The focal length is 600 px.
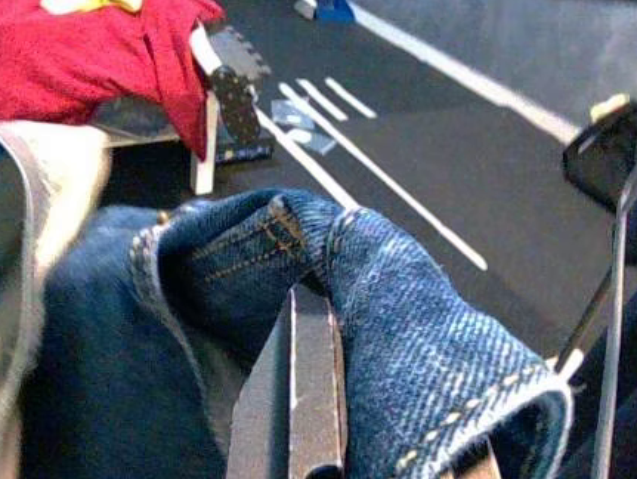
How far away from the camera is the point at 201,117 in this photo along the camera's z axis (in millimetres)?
1187

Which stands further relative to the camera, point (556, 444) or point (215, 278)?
point (215, 278)

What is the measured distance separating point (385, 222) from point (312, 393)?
0.034 metres

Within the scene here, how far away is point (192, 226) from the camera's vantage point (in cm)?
11.6

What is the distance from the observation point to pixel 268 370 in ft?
0.273

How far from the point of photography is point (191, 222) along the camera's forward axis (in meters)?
0.117

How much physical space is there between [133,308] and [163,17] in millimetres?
1181

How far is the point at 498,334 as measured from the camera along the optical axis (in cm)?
7.5

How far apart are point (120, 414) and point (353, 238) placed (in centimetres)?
6.5

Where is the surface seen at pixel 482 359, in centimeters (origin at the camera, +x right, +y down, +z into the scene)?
(1.9, 1.4, 7.2)

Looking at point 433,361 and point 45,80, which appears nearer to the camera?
point 433,361

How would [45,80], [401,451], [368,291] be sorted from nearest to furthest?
[401,451]
[368,291]
[45,80]

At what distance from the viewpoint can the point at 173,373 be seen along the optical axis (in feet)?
0.401

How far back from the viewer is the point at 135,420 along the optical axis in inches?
4.92

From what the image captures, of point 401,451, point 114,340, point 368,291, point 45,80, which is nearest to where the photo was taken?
point 401,451

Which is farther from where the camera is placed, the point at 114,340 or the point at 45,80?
the point at 45,80

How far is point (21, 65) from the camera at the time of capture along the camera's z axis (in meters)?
1.036

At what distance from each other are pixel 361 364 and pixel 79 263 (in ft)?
0.250

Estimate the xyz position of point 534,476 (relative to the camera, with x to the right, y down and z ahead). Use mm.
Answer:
(29, 32, 84)

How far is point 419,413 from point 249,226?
0.054m

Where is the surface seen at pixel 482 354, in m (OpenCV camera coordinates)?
(0.019, 0.013, 0.073)

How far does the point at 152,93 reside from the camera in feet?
3.710

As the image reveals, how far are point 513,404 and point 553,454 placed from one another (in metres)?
0.021
